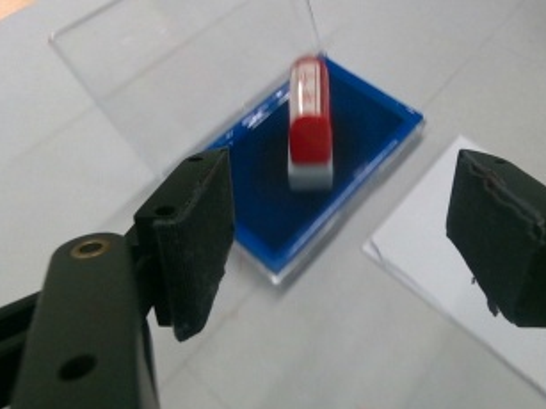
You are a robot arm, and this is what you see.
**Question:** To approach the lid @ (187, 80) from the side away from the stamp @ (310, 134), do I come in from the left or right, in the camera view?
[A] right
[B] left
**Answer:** B

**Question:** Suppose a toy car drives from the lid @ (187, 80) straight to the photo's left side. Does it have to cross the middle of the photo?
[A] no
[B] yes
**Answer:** A

